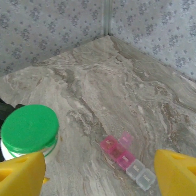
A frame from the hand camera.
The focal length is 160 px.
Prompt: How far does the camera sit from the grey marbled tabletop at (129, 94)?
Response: 54.4 centimetres

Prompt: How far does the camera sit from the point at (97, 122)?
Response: 46.5 centimetres

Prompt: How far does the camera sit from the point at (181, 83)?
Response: 58.3 centimetres

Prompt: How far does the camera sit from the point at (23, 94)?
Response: 53.8 centimetres

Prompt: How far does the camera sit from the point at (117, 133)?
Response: 44.2 centimetres

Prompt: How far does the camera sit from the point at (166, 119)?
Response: 47.4 centimetres

